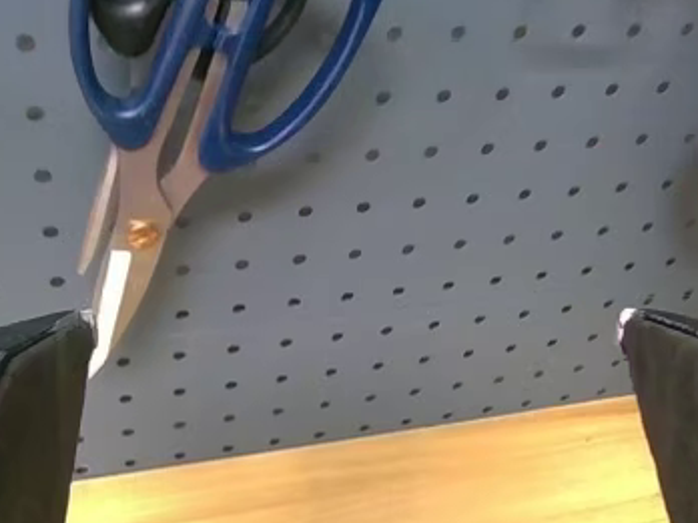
Depth reading at the spot at column 634, row 173? Answer: 35.6cm
Please verify whether the lens is less than 20cm from the spot at column 486, row 457. Answer: no
The spot at column 400, row 247 from the spot at column 125, row 455, distance? Answer: 16.6cm
How far is the spot at column 450, row 307 away from the spot at column 486, row 457? Answer: 9.4cm
Check whether the distance from the camera to the spot at column 125, row 455 is below 30cm. Answer: no
